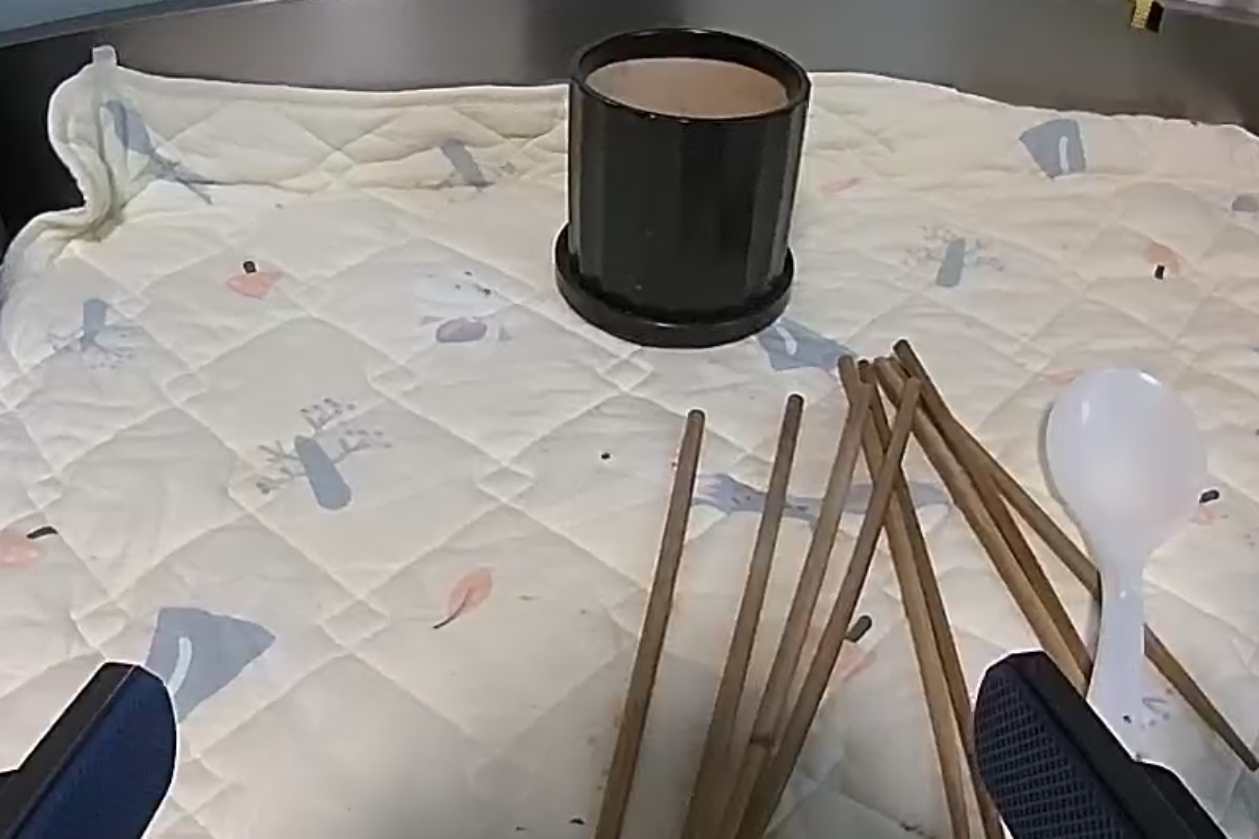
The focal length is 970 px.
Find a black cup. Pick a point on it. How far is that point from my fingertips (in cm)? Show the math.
Where the fingertips would meet: pixel (569, 634), depth ≈ 13.1 cm
Black cup: pixel (686, 123), depth ≈ 36.2 cm
Forward = object depth - fingertip depth = 36.2 - 13.1 = 23.1 cm
Right of the fingertips ≈ 4.5 cm
Down from the fingertips ≈ -13.4 cm
Total distance = √(forward² + right² + down²) = √(23.1² + 4.5² + (-13.4)²) = 27.1 cm
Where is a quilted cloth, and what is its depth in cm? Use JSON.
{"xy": [293, 435], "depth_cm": 38.5}
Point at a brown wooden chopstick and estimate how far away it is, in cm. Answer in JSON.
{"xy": [694, 428], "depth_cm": 38.4}
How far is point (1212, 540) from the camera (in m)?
0.33
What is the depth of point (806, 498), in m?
0.36
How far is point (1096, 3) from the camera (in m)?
0.52
